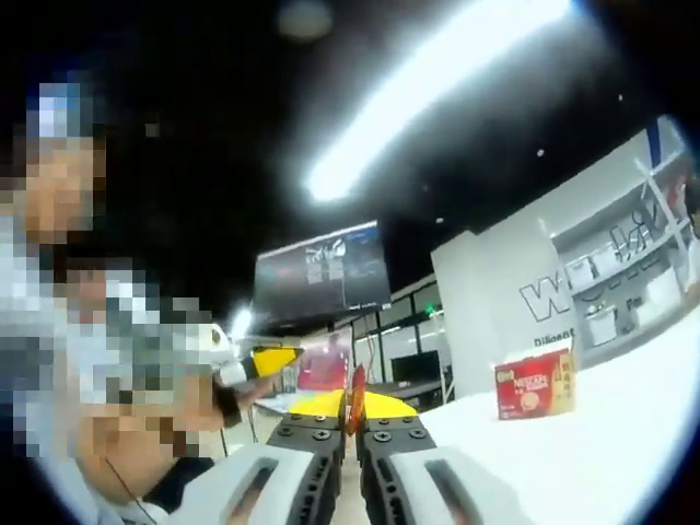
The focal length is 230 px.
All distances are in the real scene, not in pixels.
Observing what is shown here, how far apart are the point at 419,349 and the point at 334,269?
351.9cm

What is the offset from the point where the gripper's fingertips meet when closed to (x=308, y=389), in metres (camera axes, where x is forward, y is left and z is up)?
(0.712, 0.180, -0.364)

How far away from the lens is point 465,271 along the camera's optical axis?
2.74 metres

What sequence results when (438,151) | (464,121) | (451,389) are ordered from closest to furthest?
(464,121) < (438,151) < (451,389)

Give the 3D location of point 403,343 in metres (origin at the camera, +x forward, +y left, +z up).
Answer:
(4.279, -0.986, -1.153)

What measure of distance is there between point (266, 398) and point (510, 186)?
3.02 metres

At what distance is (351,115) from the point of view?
57.28 inches

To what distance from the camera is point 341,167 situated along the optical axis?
65.44 inches

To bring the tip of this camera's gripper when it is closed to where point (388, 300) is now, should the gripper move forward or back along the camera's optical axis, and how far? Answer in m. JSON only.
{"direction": "forward", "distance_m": 0.648}

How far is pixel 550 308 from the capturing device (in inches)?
74.21

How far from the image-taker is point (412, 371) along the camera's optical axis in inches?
133.02

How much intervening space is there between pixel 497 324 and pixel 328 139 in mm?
2653

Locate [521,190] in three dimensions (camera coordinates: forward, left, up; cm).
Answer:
(213.0, -210.0, 115.8)

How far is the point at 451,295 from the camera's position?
2.86 meters

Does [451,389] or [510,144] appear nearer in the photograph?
[510,144]

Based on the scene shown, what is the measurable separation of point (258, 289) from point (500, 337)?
103.30 inches

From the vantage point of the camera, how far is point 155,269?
2.80 meters

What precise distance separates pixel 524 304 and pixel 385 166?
220.6cm

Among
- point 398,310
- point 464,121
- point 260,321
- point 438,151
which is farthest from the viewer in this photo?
point 398,310

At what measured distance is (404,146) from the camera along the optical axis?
1.76 metres

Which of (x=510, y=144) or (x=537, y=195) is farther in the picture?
(x=537, y=195)

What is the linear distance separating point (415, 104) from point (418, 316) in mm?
3543

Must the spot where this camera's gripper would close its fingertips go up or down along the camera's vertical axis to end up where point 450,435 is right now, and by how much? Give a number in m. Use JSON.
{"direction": "down", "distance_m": 0.352}

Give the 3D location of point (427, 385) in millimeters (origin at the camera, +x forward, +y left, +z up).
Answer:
(2432, -883, -1190)

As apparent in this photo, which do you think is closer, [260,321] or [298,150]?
[260,321]

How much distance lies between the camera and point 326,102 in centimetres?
133.1

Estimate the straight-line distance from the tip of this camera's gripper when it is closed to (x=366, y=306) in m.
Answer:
0.67
